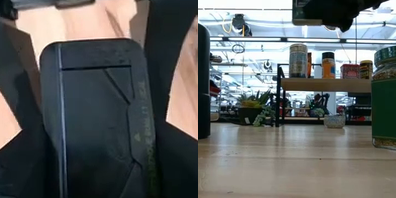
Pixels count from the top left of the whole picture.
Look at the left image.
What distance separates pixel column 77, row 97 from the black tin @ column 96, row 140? 0.5in
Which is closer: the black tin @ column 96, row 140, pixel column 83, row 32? The black tin @ column 96, row 140
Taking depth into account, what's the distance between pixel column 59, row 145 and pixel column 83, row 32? 13.4in
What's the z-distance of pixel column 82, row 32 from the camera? 16.2in
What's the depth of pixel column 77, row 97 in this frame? 3.5in
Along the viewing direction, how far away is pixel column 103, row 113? 3.5in
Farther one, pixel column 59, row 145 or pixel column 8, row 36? Pixel column 8, row 36
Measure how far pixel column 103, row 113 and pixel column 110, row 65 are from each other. 0.6in
